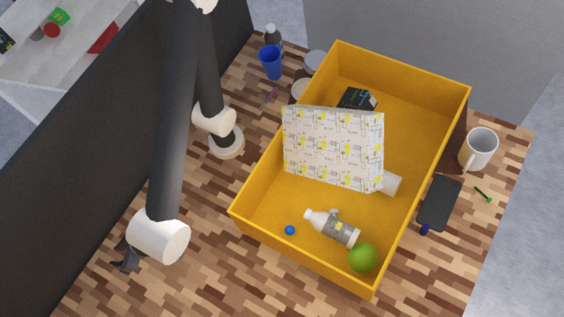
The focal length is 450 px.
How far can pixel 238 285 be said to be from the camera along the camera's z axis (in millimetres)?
1210

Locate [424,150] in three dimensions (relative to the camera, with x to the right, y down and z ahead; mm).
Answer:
(415, -25, 1308)

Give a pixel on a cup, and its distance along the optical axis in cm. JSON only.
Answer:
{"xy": [271, 56], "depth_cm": 146.1}

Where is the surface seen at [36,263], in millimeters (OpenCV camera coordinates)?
(-621, 267, 1138)

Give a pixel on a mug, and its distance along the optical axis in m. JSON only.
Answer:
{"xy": [479, 143], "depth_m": 1.267}

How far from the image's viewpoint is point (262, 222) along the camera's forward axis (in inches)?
50.24

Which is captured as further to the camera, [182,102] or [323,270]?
[323,270]

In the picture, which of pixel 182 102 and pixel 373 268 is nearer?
pixel 182 102

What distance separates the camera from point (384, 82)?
1.359 m

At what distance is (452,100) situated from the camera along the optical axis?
126.7 centimetres

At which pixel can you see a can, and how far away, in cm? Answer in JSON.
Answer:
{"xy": [313, 60], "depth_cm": 146.0}

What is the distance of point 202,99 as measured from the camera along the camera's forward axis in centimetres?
116.8

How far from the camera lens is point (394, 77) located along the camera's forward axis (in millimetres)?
1317

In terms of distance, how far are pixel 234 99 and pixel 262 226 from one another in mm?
450

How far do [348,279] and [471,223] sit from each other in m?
0.403

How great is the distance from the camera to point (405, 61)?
1.854 meters

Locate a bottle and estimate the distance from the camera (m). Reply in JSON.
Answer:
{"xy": [332, 227], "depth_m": 1.130}

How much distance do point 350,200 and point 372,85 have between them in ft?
1.261

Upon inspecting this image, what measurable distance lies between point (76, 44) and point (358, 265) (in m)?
1.717

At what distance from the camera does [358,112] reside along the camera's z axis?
1.030m

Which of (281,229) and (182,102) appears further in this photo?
(281,229)
